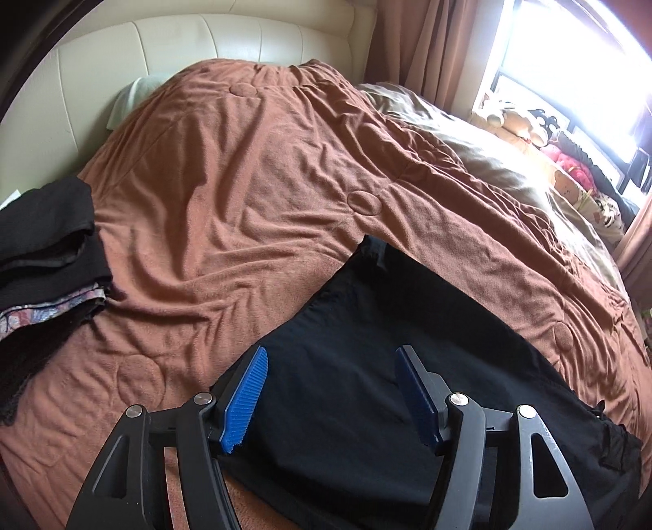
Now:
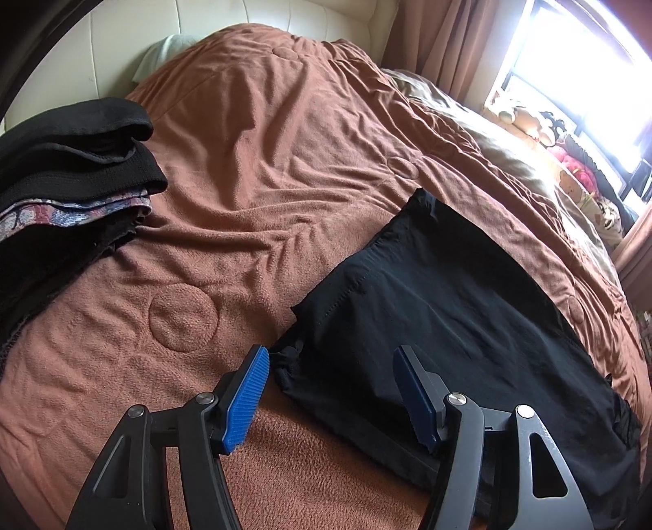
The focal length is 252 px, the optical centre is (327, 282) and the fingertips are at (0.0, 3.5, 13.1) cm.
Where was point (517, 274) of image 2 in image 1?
[481, 318]
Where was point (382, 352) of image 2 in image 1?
[293, 433]
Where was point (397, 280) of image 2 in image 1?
[323, 351]
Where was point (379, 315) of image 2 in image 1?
[288, 397]
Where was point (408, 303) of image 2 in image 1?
[331, 377]
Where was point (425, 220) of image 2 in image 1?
[370, 272]
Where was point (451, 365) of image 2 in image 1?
[377, 434]
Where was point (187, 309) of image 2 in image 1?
[142, 377]
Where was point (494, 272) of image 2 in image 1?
[453, 320]
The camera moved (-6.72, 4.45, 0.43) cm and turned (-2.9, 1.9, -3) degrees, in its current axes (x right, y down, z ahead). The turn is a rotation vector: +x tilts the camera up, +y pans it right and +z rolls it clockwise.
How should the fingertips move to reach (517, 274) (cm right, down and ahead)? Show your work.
Match in image 1: (481, 318)
Lens distortion: too large to triangulate
Depth ≈ 23.3 cm
Right of the camera ≈ 22.3 cm
Down from the camera ≈ -1.0 cm
From the fingertips = (right, down, depth) − fingertips = (22.3, -1.0, 23.3) − (0.0, 3.5, 13.1) = (22.3, -4.5, 10.2) cm
Between the fingers? no
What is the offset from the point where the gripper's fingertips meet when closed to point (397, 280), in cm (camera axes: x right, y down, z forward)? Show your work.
Match in image 1: (323, 351)
Lens distortion: small
Without the rotation = (323, 351) rotated by (2.9, -1.9, 3) degrees = (312, 337)
Disparity in x = 312 − 397 = -85 px
Pixels from centre = 312 − 327 = -15 px
Depth = (focal length × move right − pixels from centre × move ahead) / disparity = (252 × (-6.72) − (-15) × 0.43) / (-85) = (-1693.44 − (-6.45)) / (-85) = -1686.99 / (-85) = 19.8 cm
Right of the camera = (x − centre x) × depth / focal length = (397 − 327) × 19.8 / 252 = 5.5 cm
Down from the camera = (y − centre y) × depth / focal length = (280 − 282) × 19.8 / 252 = -0.2 cm
From the fingertips = (right, down, depth) − fingertips = (5.5, -0.2, 19.8) − (0.0, 3.5, 13.1) = (5.5, -3.7, 6.7) cm
Between the fingers? no
